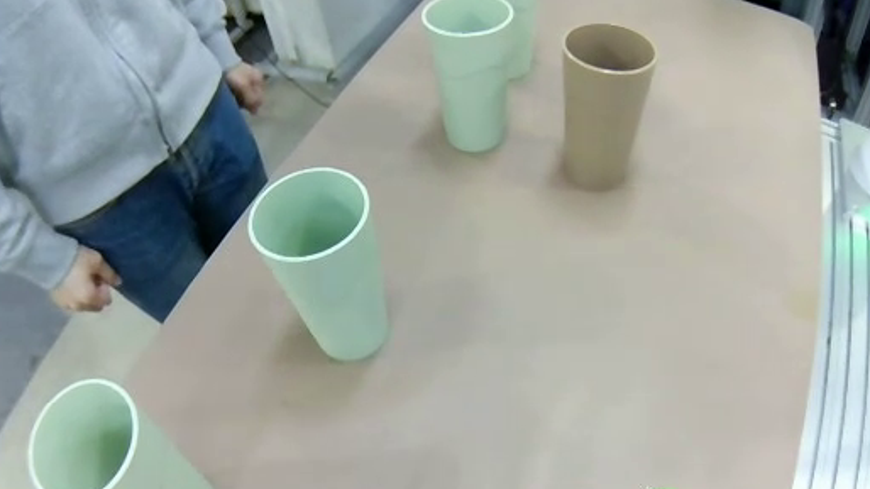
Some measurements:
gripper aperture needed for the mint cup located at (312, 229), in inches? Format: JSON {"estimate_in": 3.0}
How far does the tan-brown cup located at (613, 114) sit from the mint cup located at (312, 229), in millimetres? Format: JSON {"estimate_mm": 287}
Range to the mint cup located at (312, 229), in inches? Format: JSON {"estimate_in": 18.8}
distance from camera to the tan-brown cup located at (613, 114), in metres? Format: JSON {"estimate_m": 0.511}
